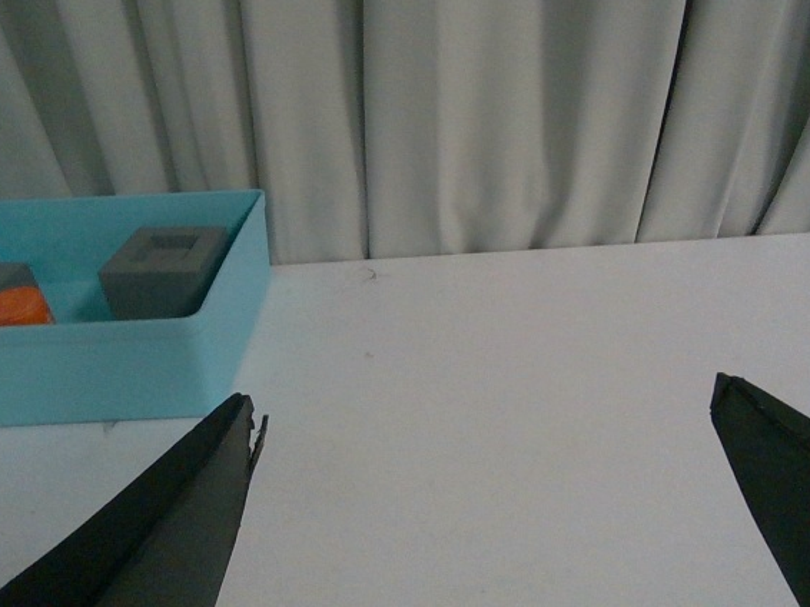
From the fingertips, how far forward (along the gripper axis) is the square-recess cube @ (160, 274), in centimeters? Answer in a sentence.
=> For the fingertips to be even with the square-recess cube @ (160, 274), the arm must advance 34.3 cm.
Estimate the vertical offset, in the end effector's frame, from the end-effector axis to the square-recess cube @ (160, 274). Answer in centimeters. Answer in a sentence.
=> The up/down move of the end effector in its own frame that lines it up with the square-recess cube @ (160, 274) is 17.7 cm down.
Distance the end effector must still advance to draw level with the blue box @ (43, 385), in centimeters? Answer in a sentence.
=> For the fingertips to be even with the blue box @ (43, 385), the arm must advance 24.8 cm.
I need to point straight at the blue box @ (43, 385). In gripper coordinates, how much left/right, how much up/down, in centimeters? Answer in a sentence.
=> In gripper coordinates, pointing the fingers straight at the blue box @ (43, 385) calls for a shift of 28.8 cm to the left and 21.9 cm down.
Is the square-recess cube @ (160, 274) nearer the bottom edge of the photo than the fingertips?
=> No.
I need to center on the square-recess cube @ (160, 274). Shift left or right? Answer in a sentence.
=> To grasp the square-recess cube @ (160, 274), the jaws have to slide left.
